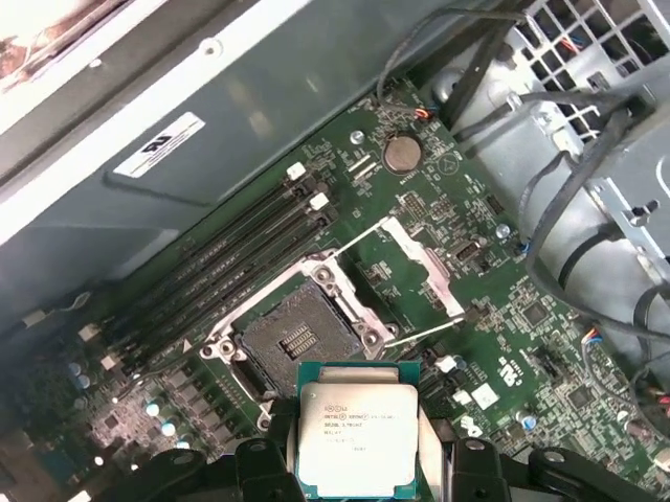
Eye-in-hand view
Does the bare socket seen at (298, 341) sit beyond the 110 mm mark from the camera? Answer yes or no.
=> yes
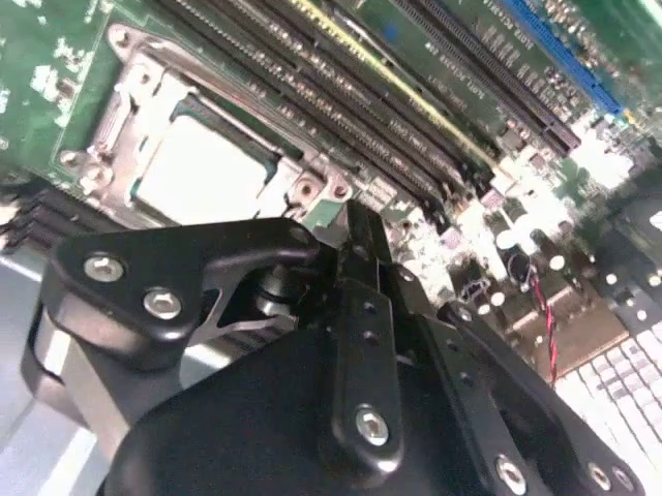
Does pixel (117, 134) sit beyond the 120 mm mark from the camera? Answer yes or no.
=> yes
